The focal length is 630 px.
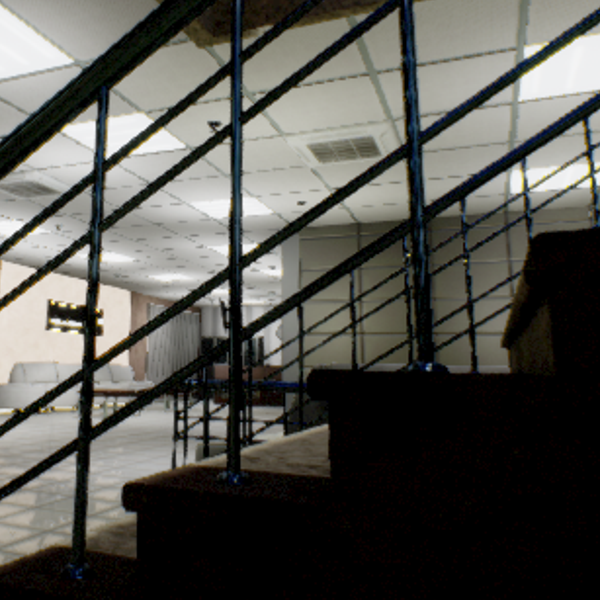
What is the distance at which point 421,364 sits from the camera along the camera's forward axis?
0.95 meters

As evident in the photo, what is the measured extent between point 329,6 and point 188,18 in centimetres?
295

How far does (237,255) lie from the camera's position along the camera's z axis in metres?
1.05

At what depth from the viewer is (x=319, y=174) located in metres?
7.38

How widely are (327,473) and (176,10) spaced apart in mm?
886

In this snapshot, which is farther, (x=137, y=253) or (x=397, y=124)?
(x=137, y=253)

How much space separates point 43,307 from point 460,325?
31.9 feet

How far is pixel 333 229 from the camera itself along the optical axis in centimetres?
996

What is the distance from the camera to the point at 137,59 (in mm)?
1149

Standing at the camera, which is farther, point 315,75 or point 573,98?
point 573,98

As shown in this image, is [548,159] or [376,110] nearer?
[376,110]

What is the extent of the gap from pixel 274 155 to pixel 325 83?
175cm

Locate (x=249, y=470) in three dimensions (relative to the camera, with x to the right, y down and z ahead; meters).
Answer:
(-0.10, 0.29, 1.14)

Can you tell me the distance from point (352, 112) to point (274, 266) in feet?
27.5

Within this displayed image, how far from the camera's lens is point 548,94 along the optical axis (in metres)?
5.38

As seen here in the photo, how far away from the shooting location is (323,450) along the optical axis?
4.86 ft

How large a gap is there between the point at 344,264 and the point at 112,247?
11.2 meters

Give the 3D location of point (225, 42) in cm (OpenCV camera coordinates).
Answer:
(-50, -174, 402)

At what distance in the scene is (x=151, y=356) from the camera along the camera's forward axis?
19.4 metres

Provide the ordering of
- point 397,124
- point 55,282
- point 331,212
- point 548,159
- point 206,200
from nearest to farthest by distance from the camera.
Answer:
point 397,124 < point 548,159 < point 206,200 < point 331,212 < point 55,282

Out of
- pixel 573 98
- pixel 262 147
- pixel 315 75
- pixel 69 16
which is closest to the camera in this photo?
pixel 69 16

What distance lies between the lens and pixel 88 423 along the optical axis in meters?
1.10

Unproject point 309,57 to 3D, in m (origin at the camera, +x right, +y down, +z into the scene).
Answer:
(0.06, -1.78, 4.49)
